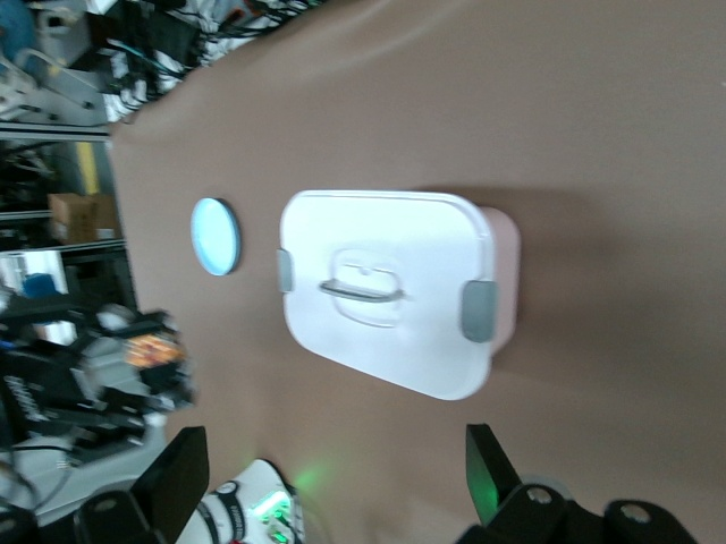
In camera coordinates, the surface at [231, 221] has a depth of 99 cm.
From the lens, the surface at [174, 100] is about 109 cm away.
How much farther the surface at [297, 311] is than the surface at [560, 128] from the camera: 13 cm.
